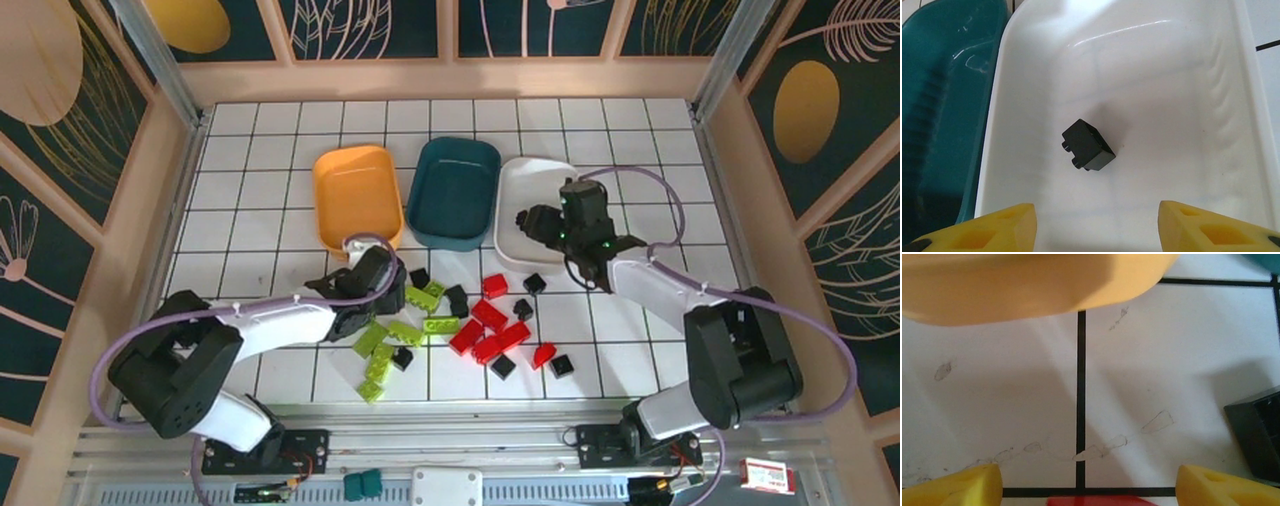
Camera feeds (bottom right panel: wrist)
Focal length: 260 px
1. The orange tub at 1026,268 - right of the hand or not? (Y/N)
N
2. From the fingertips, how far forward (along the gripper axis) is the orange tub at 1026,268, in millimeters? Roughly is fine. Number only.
8
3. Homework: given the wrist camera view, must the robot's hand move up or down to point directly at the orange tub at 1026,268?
up
